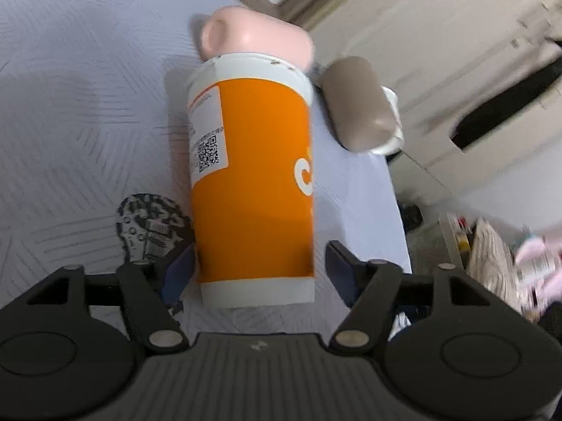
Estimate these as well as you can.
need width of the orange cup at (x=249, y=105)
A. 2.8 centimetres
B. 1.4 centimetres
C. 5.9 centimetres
C.

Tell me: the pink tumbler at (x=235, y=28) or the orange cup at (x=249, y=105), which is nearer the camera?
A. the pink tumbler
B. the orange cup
B.

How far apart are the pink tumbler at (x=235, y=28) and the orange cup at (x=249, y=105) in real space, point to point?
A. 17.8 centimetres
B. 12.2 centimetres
B.

